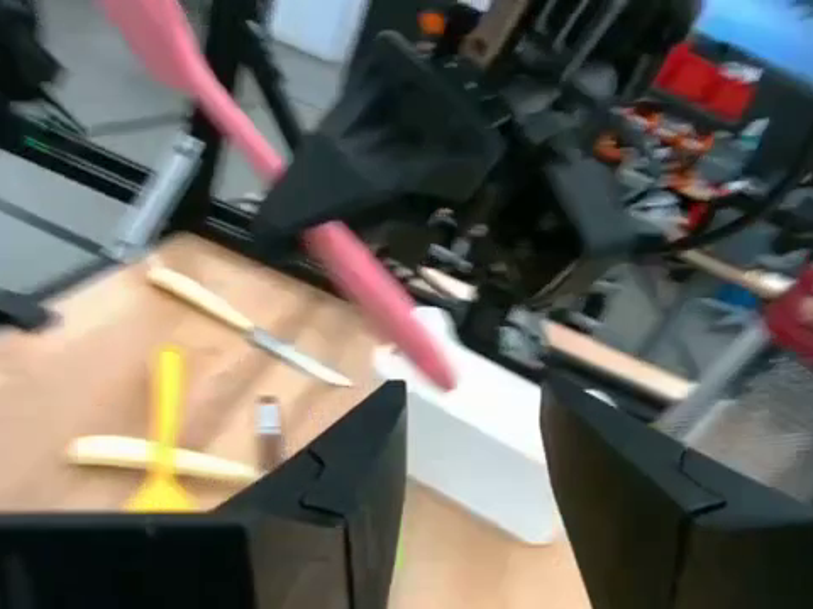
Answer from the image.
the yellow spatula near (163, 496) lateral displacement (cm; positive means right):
-16.0
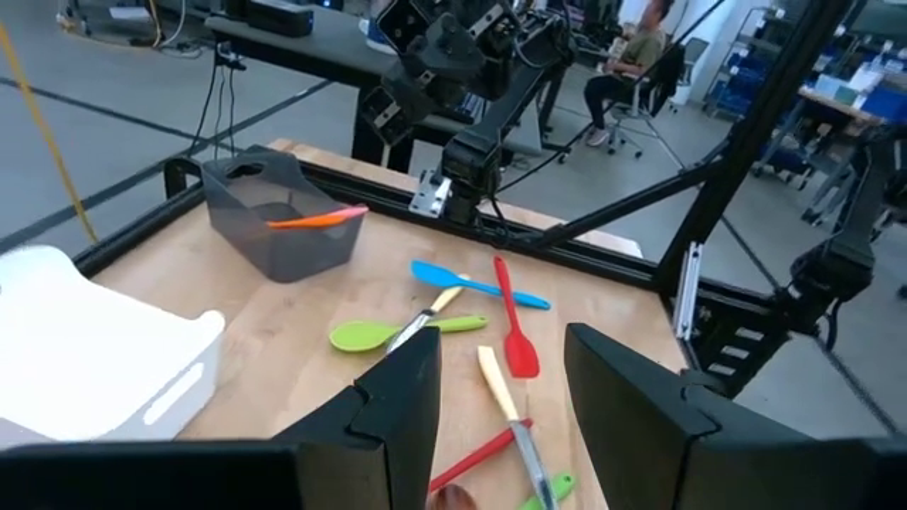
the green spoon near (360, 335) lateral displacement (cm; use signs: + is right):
-11.7
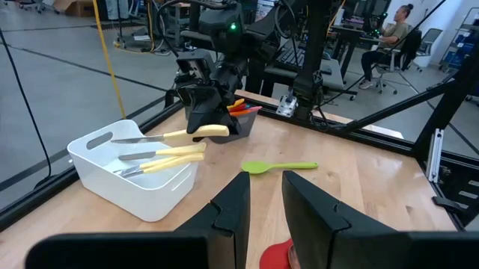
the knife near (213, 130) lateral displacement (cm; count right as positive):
-5.5
